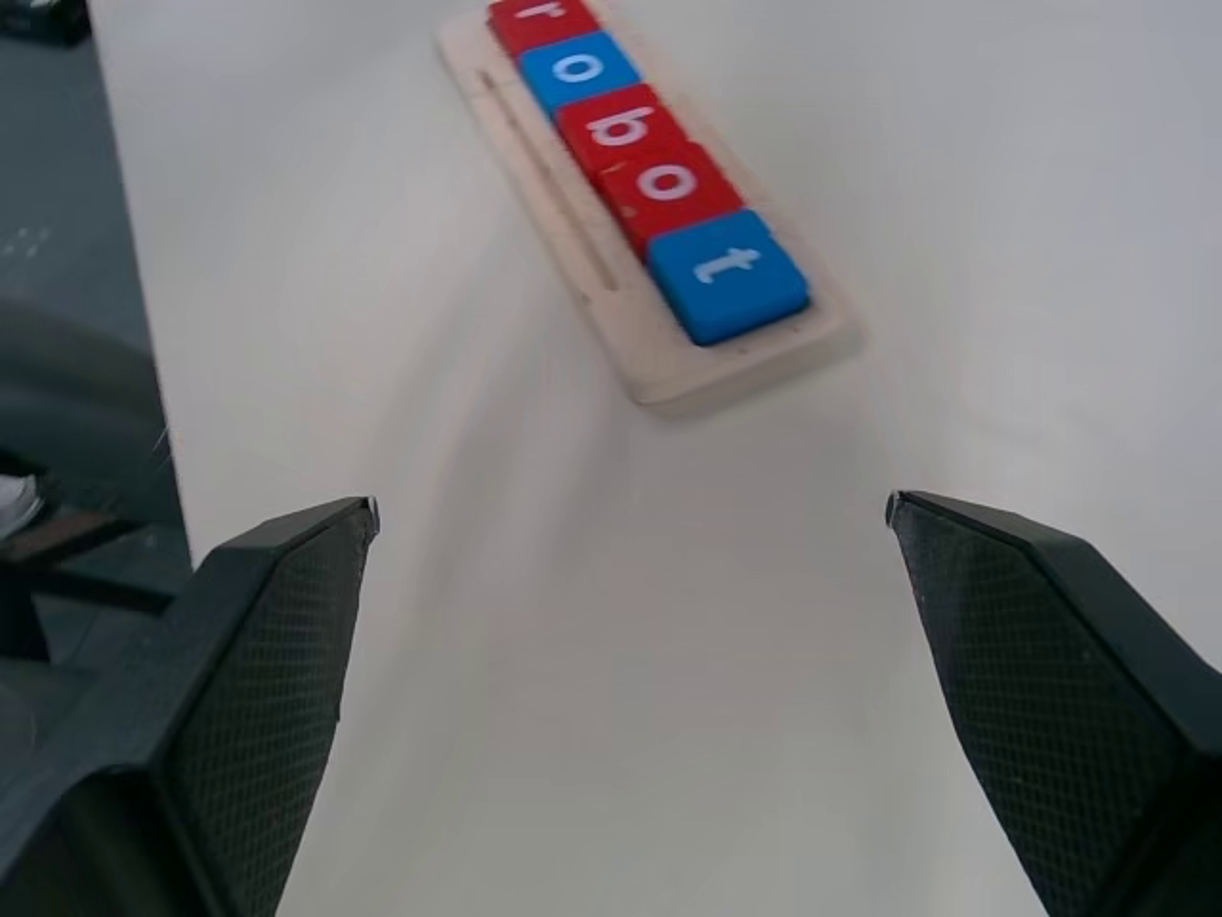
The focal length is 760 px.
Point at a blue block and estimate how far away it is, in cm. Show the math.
Position in the image: (728, 281)
Endpoints: (667, 298), (784, 252)
Span in the image = sqrt((784 - 667)**2 + (298 - 252)**2) = 126 px
True span ~ 3.3 cm
Depth = focal length * true span / span in the image = 760 * 3.3 / 126 = 19.9 cm
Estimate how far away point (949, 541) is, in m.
0.090
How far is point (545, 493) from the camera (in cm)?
18.6
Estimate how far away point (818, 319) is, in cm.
19.3
